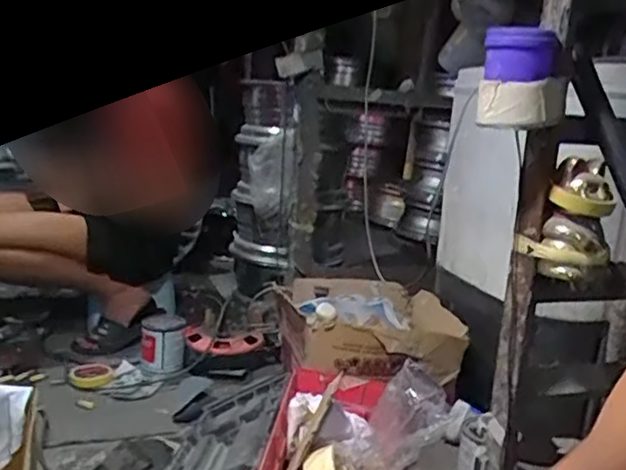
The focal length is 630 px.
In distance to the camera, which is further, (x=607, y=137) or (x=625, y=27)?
(x=625, y=27)

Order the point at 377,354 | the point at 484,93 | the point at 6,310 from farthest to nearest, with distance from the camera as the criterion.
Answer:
the point at 6,310 > the point at 377,354 > the point at 484,93

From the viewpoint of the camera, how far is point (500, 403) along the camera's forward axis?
2.832ft

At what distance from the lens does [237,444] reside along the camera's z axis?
3.492ft

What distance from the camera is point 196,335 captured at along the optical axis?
1569 millimetres

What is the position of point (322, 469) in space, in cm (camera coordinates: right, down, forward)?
(1.5, 35.8, 95.5)

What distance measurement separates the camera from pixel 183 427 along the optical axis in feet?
4.286

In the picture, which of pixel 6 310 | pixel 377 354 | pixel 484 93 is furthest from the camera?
pixel 6 310

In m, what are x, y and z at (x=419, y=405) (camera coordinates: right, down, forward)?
(0.151, 0.242, 0.887)

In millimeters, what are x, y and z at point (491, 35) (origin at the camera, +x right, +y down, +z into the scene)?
(206, -231, 724)

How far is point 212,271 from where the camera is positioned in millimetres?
2494

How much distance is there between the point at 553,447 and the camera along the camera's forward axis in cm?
121.2

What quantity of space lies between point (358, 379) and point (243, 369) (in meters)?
0.379

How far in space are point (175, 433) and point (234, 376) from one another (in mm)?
255

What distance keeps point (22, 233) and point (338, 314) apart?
78.7cm

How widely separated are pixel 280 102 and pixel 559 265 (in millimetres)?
1066

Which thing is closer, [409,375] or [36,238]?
[409,375]

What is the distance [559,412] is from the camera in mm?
1224

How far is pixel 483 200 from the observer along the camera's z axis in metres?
1.410

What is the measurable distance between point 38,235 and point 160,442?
2.152ft

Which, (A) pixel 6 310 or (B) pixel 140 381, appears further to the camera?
(A) pixel 6 310

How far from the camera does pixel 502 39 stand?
0.725 meters

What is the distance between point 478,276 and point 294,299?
1.458ft
